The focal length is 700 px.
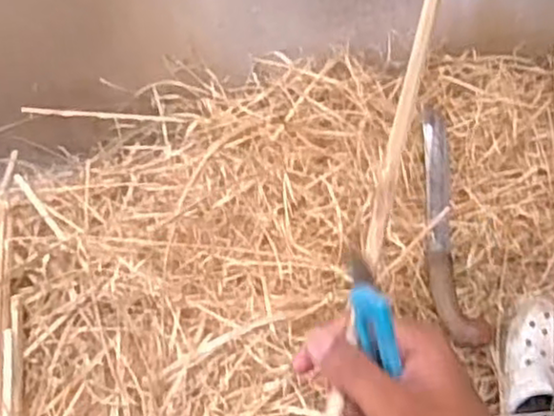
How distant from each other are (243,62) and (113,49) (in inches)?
7.69

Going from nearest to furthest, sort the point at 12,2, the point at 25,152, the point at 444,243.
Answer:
the point at 444,243, the point at 12,2, the point at 25,152

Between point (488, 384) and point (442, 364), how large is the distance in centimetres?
56.8

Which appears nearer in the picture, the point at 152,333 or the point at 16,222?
the point at 152,333

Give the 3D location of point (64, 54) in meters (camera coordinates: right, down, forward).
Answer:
(-0.320, -0.231, 1.049)

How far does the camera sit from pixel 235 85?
108.4cm

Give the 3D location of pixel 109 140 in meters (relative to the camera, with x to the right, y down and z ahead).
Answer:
(-0.277, -0.111, 1.149)

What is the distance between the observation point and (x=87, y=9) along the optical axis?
98.7 cm

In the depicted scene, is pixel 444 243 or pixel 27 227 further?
pixel 27 227

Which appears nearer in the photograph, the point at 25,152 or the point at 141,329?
the point at 141,329

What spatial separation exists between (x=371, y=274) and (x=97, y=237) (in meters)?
0.381

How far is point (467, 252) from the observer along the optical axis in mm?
907

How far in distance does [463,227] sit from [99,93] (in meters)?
0.596

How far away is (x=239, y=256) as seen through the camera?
0.894m

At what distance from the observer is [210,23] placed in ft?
3.344

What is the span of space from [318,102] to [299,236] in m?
0.242

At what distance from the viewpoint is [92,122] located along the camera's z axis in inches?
45.10

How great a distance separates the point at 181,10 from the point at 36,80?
268 mm

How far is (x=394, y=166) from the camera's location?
1.306 feet

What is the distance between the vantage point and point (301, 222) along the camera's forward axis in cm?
90.7

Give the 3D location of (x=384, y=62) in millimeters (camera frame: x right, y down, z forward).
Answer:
(164, -221, 1057)

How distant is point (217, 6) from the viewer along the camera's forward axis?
100.0 cm

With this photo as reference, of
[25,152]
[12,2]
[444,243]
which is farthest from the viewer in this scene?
[25,152]
